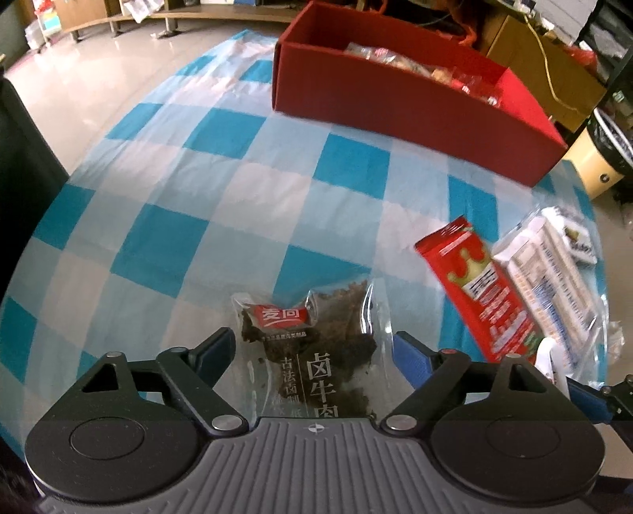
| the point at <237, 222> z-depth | 18.9 centimeters |
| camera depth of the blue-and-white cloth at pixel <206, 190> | 19.5 centimeters |
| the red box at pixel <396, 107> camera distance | 21.0 centimeters |
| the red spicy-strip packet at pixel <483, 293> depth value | 18.4 centimeters |
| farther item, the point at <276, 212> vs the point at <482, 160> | the point at <482, 160> |
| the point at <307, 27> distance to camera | 24.6 centimeters |
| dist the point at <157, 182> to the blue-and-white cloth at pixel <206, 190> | 4.2 centimeters |
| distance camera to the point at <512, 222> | 22.6 centimeters |
